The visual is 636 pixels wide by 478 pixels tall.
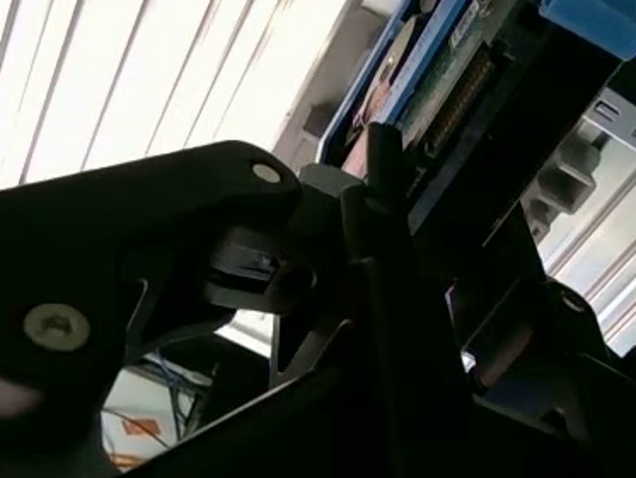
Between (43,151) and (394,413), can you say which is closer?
(394,413)

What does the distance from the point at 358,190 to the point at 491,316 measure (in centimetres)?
3.6

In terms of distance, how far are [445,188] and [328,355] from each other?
0.046 meters

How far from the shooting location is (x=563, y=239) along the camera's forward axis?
1.672 feet

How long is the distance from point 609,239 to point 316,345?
0.458 m

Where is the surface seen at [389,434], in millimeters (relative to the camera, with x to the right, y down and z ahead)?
(8, 21, 73)

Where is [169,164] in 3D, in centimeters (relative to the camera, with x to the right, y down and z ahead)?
(-2.2, -1.1, 10.5)

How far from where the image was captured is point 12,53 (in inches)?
19.76

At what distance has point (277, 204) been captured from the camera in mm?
109

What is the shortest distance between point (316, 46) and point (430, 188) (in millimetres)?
354

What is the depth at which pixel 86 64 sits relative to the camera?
497 millimetres

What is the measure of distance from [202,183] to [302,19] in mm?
378

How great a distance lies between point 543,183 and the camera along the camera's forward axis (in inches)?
17.90

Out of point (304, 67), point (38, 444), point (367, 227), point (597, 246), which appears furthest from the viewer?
point (597, 246)

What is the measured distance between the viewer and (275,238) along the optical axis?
0.110m

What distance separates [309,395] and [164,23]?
0.435m

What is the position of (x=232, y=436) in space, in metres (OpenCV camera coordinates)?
(-0.009, 0.021, 0.074)

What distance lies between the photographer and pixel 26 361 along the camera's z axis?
7.0 centimetres

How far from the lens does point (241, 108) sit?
19.52 inches

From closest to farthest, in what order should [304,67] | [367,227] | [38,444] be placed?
[38,444], [367,227], [304,67]

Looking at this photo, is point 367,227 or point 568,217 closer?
point 367,227

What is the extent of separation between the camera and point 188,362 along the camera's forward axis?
1.464 m

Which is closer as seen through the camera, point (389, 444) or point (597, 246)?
point (389, 444)
